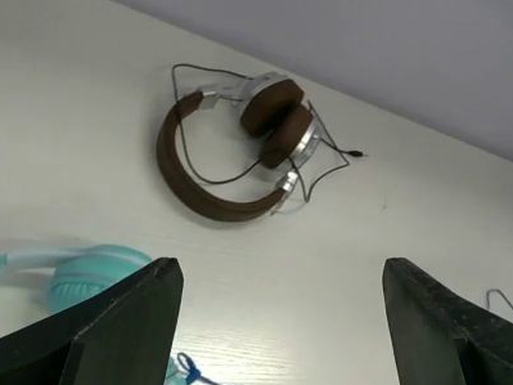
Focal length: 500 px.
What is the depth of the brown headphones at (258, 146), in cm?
56.1
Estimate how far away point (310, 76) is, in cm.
73.1
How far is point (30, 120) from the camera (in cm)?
45.6
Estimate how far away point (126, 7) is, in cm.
59.2
